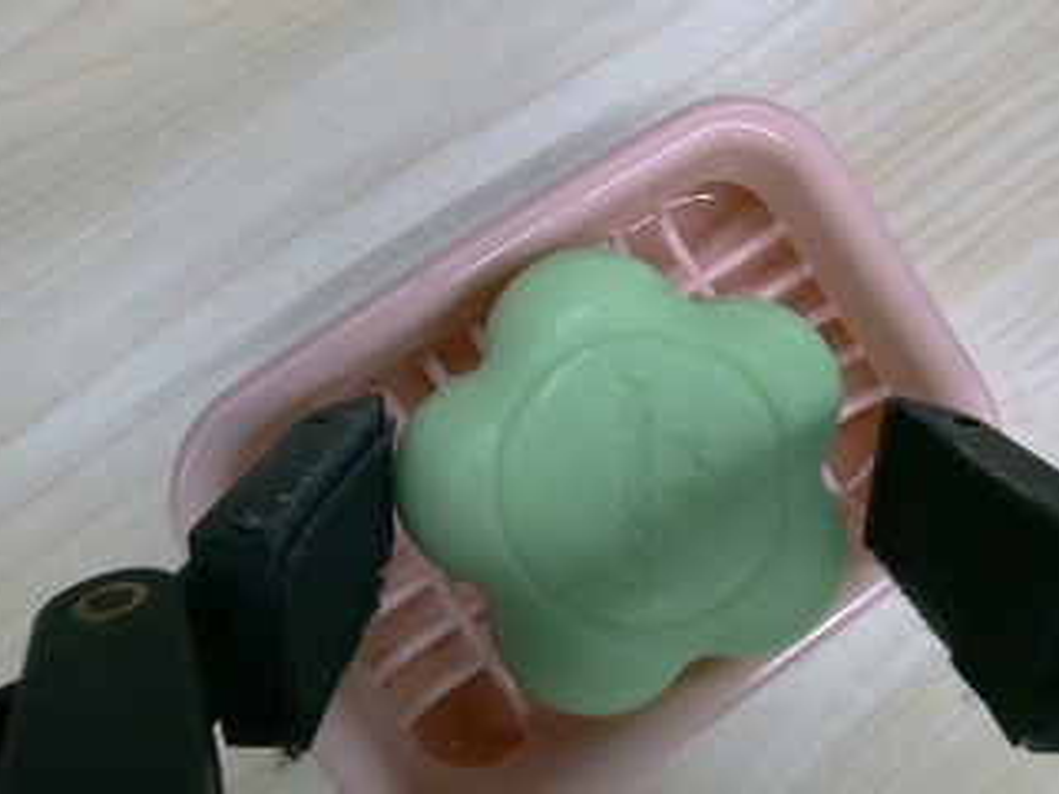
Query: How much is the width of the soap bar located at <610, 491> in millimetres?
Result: About 58 mm
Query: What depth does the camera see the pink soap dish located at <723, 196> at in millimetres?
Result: About 135 mm
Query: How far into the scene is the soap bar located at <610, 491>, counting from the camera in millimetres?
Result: About 93 mm
